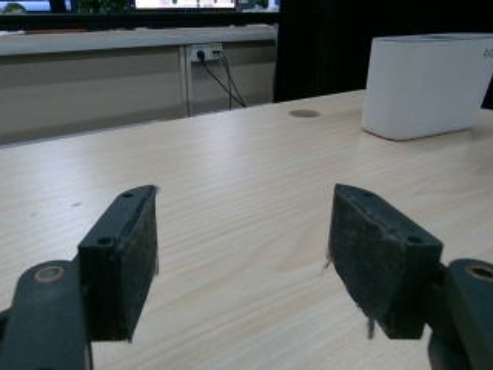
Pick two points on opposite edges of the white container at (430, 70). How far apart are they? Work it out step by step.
Physical span: about 14.5 cm
Edge pixels: (367, 87), (487, 87)
Span in pixels = 487 - 367 = 120 px
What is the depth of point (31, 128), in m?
1.400
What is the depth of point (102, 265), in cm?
6.8
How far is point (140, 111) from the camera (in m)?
1.612
